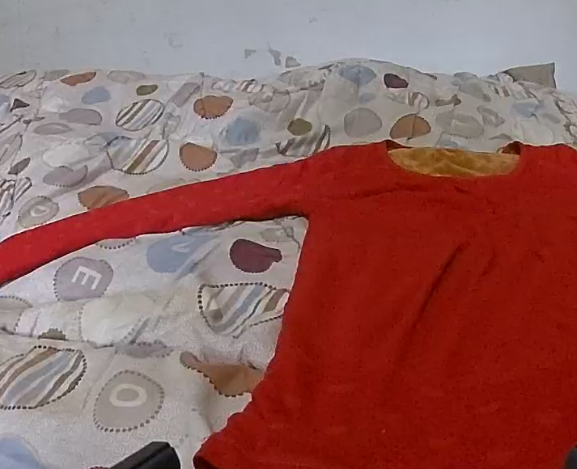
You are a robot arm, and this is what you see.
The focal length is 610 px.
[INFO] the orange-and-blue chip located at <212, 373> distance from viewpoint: can't see any orange-and-blue chip
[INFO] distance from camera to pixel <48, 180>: 28.3 in
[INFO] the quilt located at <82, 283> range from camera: 20.6 in
